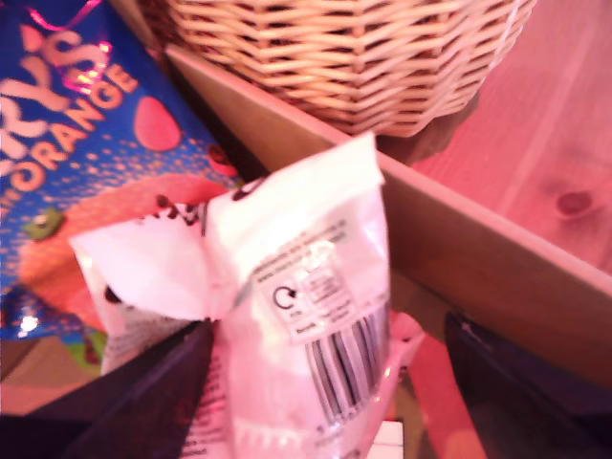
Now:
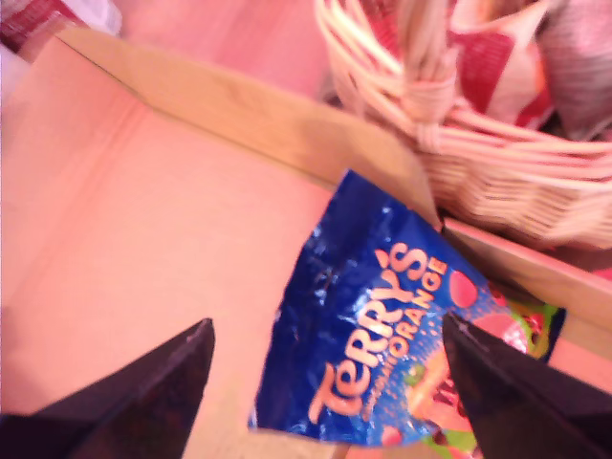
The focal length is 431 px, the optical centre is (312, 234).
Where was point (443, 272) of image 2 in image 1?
[129, 89]
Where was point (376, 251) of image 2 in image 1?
[23, 27]
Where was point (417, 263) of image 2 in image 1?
[89, 64]
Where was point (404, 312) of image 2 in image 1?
[49, 126]
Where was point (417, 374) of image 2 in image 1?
[47, 224]
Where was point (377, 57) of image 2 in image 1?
out of view
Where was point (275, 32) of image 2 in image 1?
out of view
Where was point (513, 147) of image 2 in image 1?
out of view
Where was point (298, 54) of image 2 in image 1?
out of view
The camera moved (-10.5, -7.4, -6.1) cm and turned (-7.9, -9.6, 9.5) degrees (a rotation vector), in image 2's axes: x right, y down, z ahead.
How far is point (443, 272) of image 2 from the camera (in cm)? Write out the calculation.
Match in image 1: (129, 89)
Lens distortion: small
Corrected for the turn = (129, 89) rotated by (7.9, 9.6, -9.5) degrees = (176, 57)
Shift in x = 176 - 443 = -267 px
Pixels from centre = 176 - 312 = -136 px
Depth = (focal length * move right - pixels from centre * move ahead) / shift = (431 * (-10.5) - (-136) * (-6.1)) / (-267) = (-4525.5 - 829.6) / (-267) = -5355.1 / (-267) = 20.1 cm
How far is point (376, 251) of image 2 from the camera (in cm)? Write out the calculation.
Match in image 1: (23, 27)
Lens distortion: small
Corrected for the turn = (23, 27) rotated by (7.9, 9.6, -9.5) degrees = (70, 19)
Shift in x = 70 - 376 = -306 px
Pixels from centre = 70 - 312 = -242 px
Depth = (focal length * move right - pixels from centre * move ahead) / shift = (431 * (-10.5) - (-242) * (-6.1)) / (-306) = (-4525.5 - 1476.2) / (-306) = -6001.7 / (-306) = 19.6 cm
